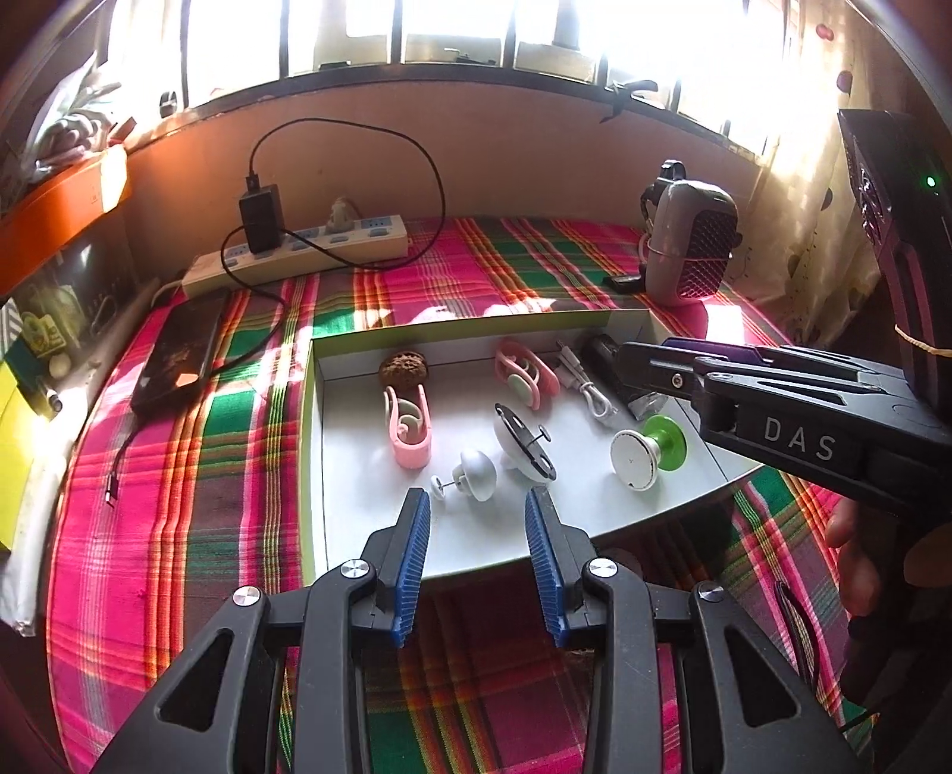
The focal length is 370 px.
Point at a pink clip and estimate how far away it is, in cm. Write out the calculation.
Pixel: (520, 367)
Endpoints: (498, 347), (545, 393)
Span in the image = √((545 - 498)² + (393 - 347)²) = 66 px
Physical span ≈ 4.1 cm
Depth = focal length × physical span / span in the image = 370 × 4.1 / 66 = 23.0 cm
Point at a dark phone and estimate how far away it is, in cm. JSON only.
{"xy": [177, 372], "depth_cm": 20.7}
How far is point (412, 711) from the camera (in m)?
0.109
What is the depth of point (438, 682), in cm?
11.9
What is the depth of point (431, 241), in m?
0.381
